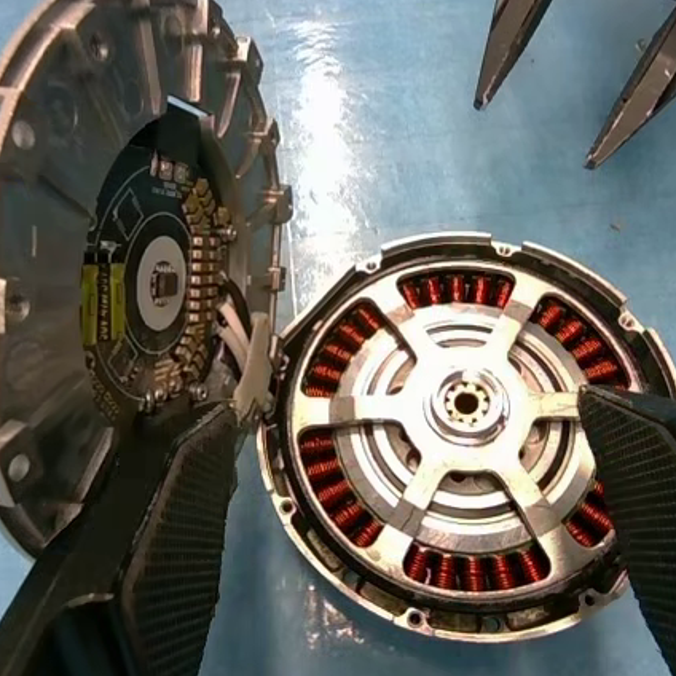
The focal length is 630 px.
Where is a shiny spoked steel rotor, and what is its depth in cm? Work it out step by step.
Position in the image: (429, 467)
Edge pixels: (404, 626), (518, 247)
Apparent size = √((518 - 404)² + (626 - 247)²) = 396 px
Physical size ≈ 9.2 cm
Depth = focal length · physical size / apparent size = 630 · 9.2 / 396 = 14.6 cm
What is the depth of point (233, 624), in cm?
15.2
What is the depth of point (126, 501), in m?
0.07
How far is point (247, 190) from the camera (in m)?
0.13
